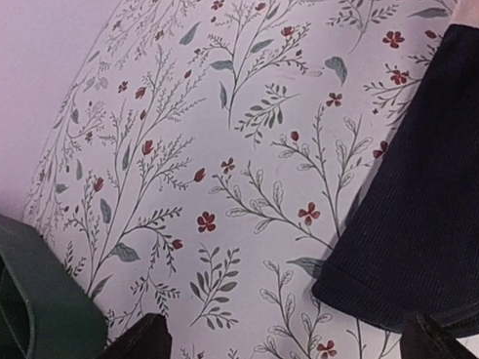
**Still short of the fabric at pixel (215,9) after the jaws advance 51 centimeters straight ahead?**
nope

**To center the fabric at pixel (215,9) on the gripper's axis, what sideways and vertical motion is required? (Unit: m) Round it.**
Aligning the claw with the fabric at pixel (215,9) in the gripper's own frame takes 0.08 meters left and 0.10 meters up.

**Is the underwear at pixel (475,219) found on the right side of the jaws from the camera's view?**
yep

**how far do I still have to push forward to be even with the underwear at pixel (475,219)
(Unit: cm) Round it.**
The remaining forward travel before the fingers are even with the underwear at pixel (475,219) is 7 centimeters.

